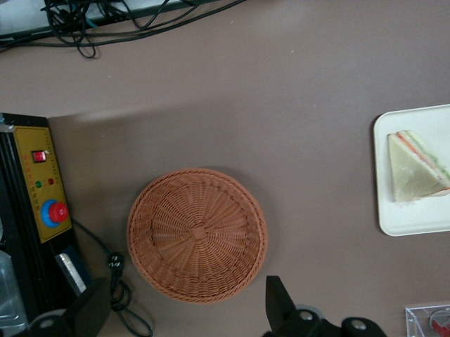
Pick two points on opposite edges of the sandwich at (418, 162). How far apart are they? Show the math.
Real size ≈ 13.1 cm
Edges: (415, 134), (423, 197)
Size in the image = sqrt((423 - 415)^2 + (197 - 134)^2) = 64 px
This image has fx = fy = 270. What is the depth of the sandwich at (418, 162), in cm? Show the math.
Distance = focal length * real size / size in the image = 270 * 13.1 / 64 = 55.3 cm
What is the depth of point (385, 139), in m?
0.563
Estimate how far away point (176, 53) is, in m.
0.570
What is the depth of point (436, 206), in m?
0.573
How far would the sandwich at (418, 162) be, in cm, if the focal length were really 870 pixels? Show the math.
Distance = focal length * real size / size in the image = 870 * 13.1 / 64 = 178.1 cm
